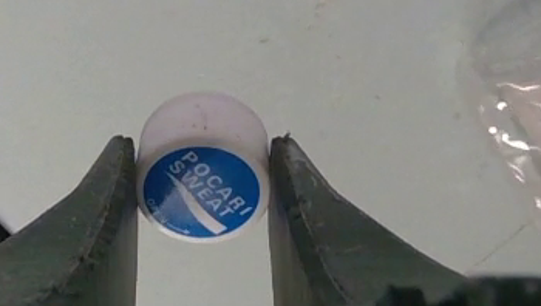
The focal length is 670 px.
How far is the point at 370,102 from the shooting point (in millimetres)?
292

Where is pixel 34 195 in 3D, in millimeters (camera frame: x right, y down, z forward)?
(-116, 21, 323)

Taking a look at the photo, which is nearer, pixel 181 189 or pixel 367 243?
pixel 367 243

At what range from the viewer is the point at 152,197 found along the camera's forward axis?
13.4cm

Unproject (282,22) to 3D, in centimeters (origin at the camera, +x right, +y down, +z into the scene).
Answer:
(0.5, -5.7, 28.5)

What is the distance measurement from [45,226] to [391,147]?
0.723 ft

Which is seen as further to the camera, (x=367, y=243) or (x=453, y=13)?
(x=453, y=13)

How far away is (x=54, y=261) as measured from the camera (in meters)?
0.080

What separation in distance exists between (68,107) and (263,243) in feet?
0.365

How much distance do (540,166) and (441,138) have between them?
0.138 feet

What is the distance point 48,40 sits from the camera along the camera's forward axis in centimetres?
29.8

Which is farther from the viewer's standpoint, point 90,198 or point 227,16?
point 227,16

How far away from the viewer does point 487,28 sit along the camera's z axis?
0.277 metres

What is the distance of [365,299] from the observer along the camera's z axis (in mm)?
68

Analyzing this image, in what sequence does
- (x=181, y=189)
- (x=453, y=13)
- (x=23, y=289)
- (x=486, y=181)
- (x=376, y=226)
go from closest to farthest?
1. (x=23, y=289)
2. (x=376, y=226)
3. (x=181, y=189)
4. (x=453, y=13)
5. (x=486, y=181)

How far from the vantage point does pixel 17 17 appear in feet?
0.971

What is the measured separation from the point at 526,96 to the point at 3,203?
9.71 inches

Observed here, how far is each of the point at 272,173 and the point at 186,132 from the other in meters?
0.019

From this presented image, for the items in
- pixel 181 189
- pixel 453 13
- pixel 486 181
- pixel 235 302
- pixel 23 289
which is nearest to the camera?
pixel 23 289

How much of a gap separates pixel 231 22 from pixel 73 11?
0.240 ft

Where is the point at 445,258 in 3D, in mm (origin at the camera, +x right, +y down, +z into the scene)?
(76, 46, 310)

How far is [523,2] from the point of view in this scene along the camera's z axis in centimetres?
27.2

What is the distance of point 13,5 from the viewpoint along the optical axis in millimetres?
295
